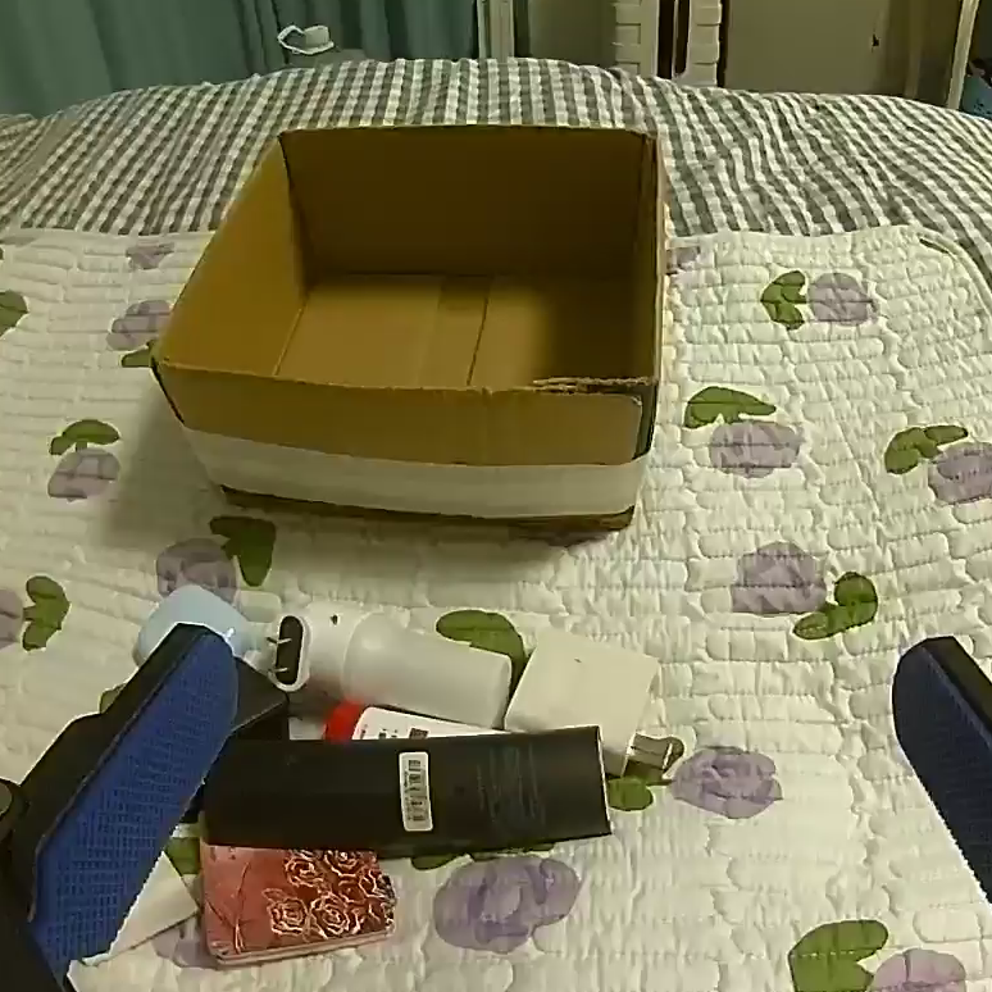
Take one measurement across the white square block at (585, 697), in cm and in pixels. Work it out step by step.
Real size ≈ 5.2 cm
Endpoints: (522, 676), (647, 719)
Apparent size = √((647 − 522)² + (719 − 676)²) = 132 px
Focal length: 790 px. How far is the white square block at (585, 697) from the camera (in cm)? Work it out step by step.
Depth = focal length × real size / apparent size = 790 × 5.2 / 132 = 31.1 cm
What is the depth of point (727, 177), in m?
0.568
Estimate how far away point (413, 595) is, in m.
0.352
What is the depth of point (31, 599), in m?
0.330
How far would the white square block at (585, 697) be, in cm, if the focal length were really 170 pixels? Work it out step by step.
Depth = focal length × real size / apparent size = 170 × 5.2 / 132 = 6.7 cm
